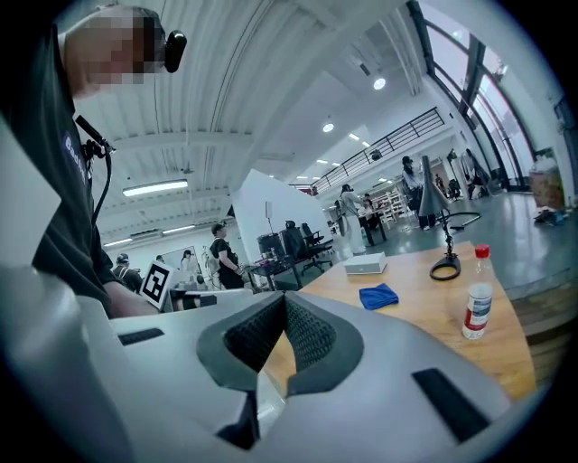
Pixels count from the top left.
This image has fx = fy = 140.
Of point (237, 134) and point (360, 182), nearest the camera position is point (237, 134).
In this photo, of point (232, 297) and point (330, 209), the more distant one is point (330, 209).
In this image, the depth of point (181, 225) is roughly 3.98 meters.
